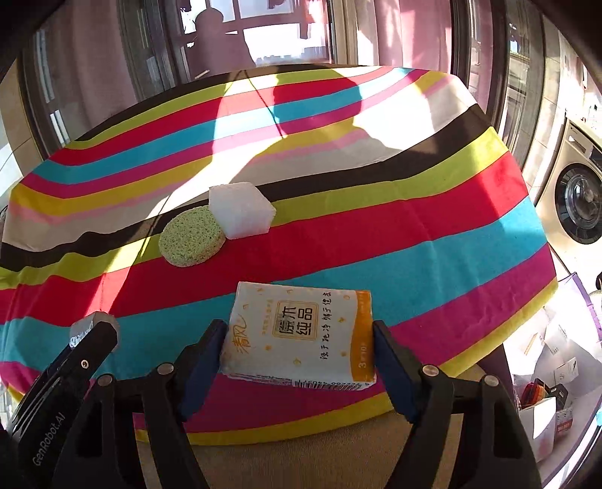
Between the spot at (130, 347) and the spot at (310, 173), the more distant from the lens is the spot at (310, 173).
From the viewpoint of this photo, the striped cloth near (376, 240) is 20.5 cm away.
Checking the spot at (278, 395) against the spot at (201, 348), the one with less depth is the spot at (201, 348).
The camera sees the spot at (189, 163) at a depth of 34.2 cm.
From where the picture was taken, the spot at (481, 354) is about 12.7 cm away.
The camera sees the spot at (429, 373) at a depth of 6.6 cm.
